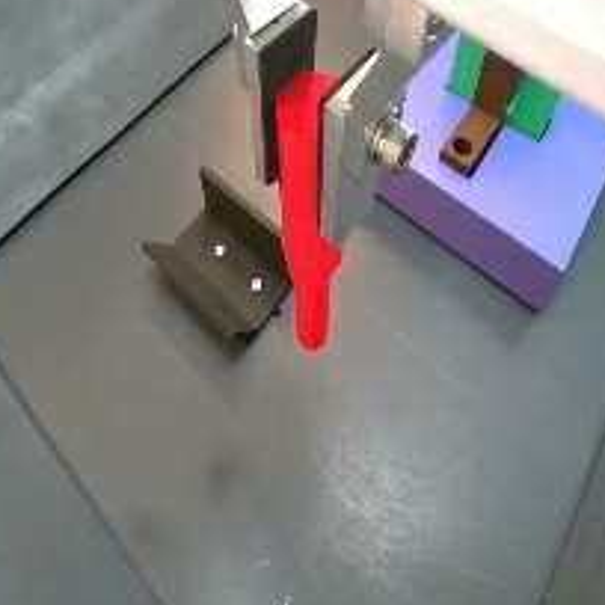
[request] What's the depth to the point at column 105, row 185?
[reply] Approx. 20.0 in
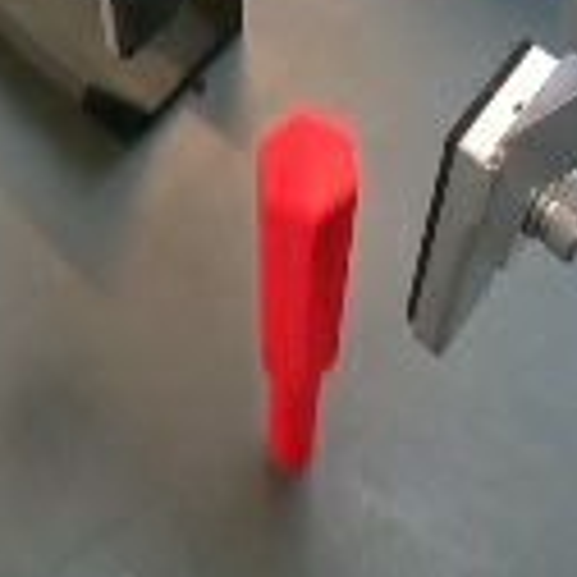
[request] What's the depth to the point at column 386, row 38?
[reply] Approx. 12.2 in
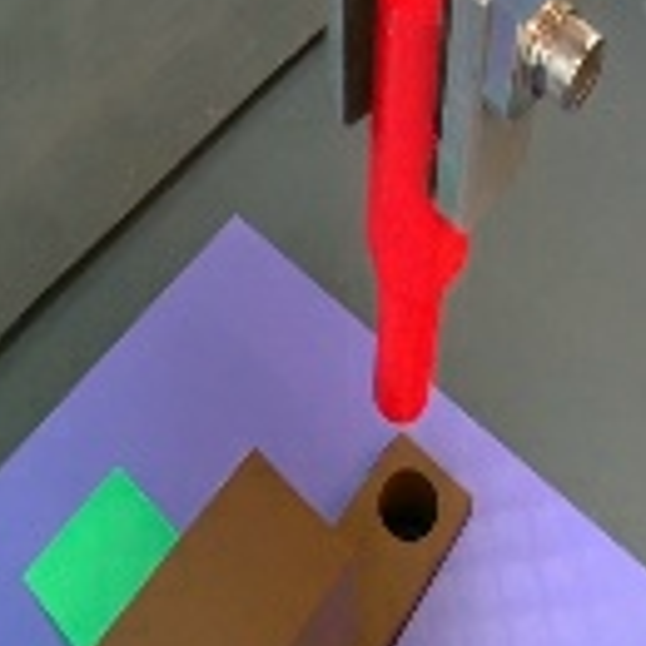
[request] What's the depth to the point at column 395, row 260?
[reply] Approx. 6.4 in
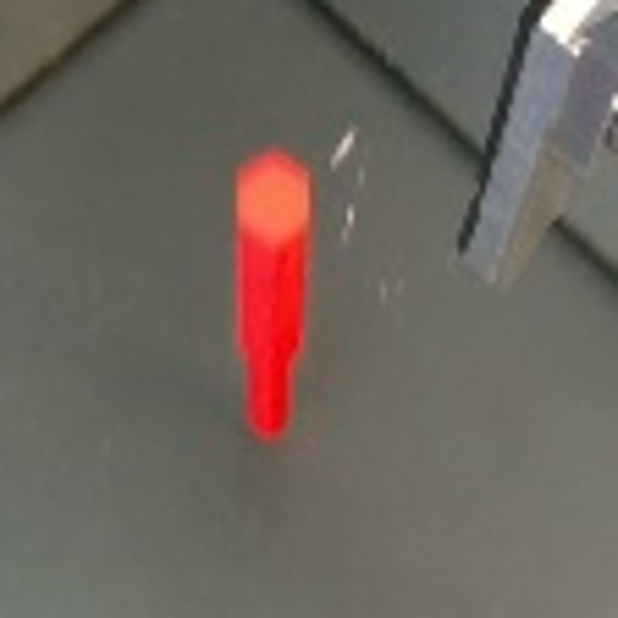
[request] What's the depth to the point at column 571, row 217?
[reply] Approx. 14.0 in
